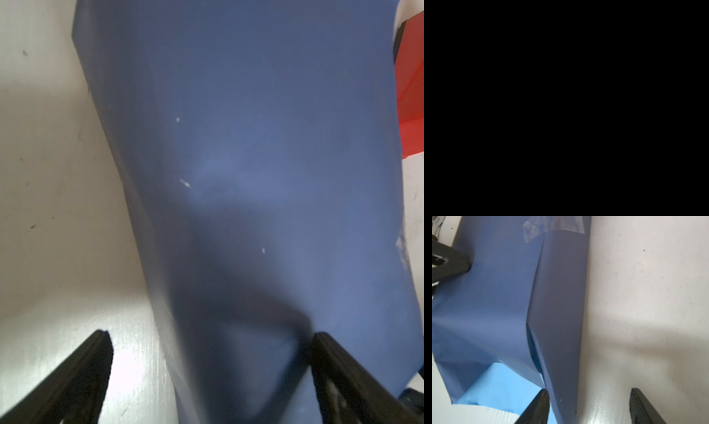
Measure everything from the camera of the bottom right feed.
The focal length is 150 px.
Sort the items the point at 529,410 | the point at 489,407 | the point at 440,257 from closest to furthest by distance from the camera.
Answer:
the point at 529,410 < the point at 440,257 < the point at 489,407

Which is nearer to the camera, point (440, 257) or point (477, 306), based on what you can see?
point (477, 306)

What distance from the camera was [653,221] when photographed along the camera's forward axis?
0.480 ft

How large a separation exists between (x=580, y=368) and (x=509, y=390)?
0.301 feet

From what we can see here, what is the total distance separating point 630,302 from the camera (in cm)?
14.2

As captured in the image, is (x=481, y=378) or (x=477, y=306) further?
(x=481, y=378)

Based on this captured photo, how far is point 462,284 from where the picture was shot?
14.9 cm

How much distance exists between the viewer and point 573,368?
0.140m

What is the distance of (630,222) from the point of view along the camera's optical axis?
159mm

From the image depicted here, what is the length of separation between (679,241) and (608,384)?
5.63 inches

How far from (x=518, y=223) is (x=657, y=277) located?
0.132 metres

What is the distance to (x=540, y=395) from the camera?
0.282 feet

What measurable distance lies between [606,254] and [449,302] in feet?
0.519

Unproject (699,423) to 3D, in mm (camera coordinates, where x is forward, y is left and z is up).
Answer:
(101, -91, -69)

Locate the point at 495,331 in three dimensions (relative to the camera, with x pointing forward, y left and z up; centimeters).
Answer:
(11.8, 5.3, -0.7)

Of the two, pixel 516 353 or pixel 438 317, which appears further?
pixel 438 317

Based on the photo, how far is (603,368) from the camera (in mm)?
143

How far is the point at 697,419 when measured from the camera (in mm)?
102

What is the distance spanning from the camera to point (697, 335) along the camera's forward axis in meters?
0.110

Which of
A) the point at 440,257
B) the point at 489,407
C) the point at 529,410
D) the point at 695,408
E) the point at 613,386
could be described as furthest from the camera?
the point at 489,407

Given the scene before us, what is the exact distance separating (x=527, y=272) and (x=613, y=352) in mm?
98

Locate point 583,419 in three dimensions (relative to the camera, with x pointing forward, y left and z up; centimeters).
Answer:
(14.3, -1.3, -8.4)

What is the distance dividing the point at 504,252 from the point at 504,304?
0.149 feet
